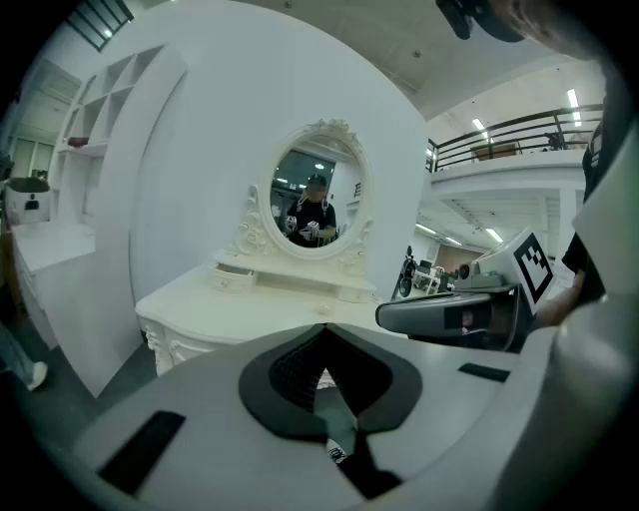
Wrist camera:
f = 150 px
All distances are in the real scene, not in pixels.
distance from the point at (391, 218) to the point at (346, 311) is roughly 23.0 inches
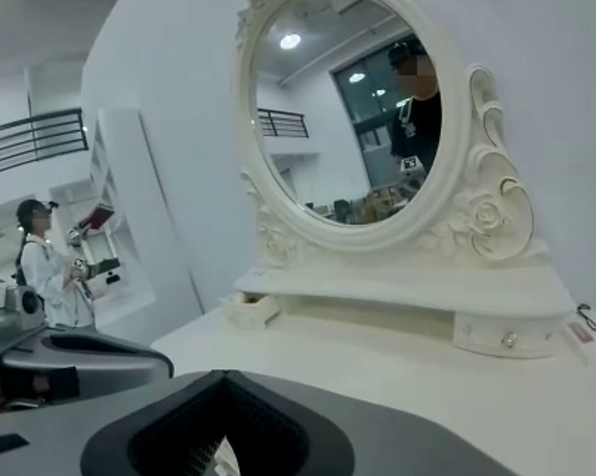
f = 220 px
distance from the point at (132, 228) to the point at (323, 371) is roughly 44.9 inches
